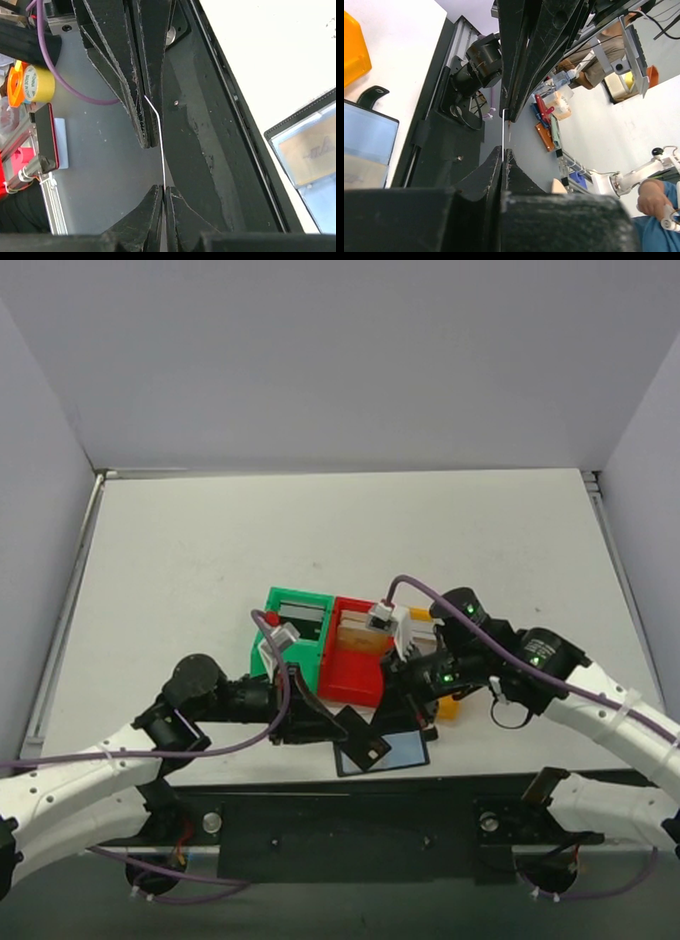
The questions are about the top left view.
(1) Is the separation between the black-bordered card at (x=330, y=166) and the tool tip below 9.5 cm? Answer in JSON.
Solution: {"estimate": false}
